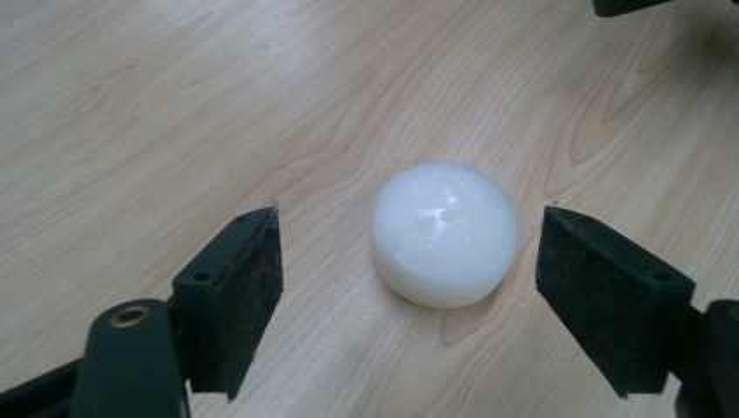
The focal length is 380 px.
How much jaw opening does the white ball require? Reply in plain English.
It's about 6 centimeters across.
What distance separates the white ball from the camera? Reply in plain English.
The camera is 16 centimeters from the white ball.
